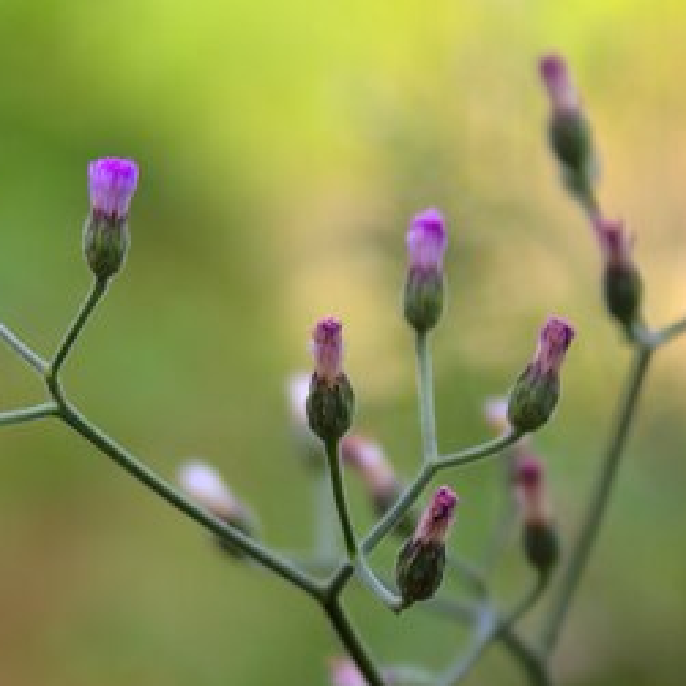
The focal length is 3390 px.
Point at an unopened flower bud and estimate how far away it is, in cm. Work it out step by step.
Position in the image: (567, 124)
Edge pixels: (550, 56), (583, 189)
Size in pixels = √((583 - 550)² + (189 - 56)²) = 137 px
True size ≈ 1.1 cm
Depth = focal length · true size / size in pixels = 3390 · 1.1 / 137 = 27.2 cm
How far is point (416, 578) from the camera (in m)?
0.232
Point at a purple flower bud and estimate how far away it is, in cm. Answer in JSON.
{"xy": [329, 383], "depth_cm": 23.2}
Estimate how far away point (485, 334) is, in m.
0.468
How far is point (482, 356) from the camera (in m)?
0.468
